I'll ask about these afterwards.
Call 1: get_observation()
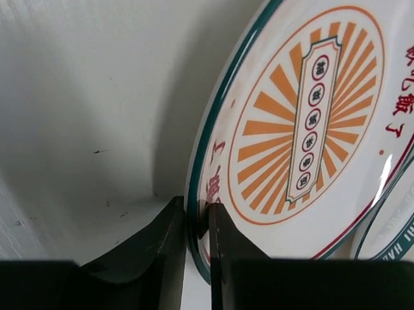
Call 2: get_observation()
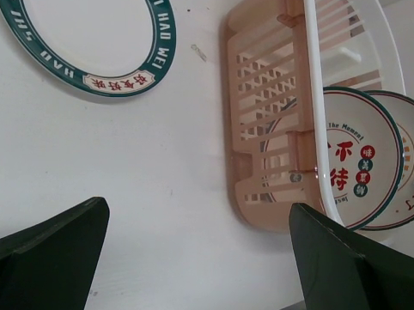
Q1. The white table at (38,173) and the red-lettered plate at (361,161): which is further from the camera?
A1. the red-lettered plate

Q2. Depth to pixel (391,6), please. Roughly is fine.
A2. 36 inches

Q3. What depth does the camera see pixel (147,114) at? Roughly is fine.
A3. 16 inches

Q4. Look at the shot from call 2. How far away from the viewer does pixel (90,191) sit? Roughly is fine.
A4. 13 inches

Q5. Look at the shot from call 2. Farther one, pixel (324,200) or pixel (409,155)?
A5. pixel (409,155)

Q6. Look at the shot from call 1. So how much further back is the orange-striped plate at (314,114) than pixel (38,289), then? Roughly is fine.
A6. 6 inches

